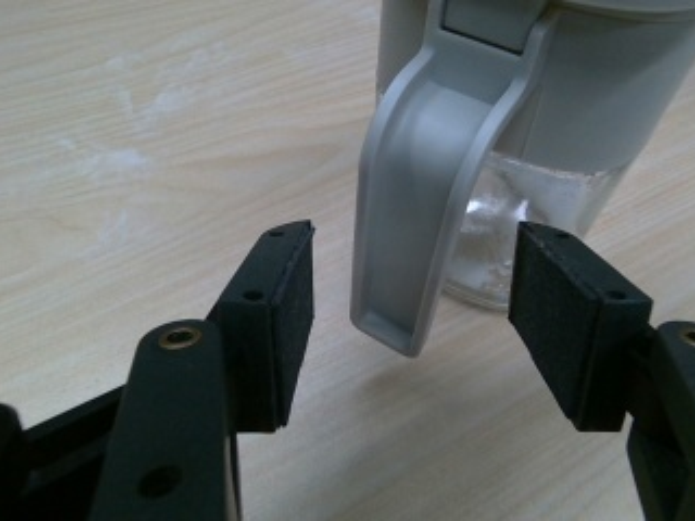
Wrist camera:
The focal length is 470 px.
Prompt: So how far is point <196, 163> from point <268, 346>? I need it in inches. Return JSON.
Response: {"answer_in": 5.9}

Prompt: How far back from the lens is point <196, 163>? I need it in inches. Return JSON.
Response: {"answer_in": 8.2}

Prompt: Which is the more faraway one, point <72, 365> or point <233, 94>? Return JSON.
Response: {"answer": "point <233, 94>"}

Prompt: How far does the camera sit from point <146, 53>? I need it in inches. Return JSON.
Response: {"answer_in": 10.2}

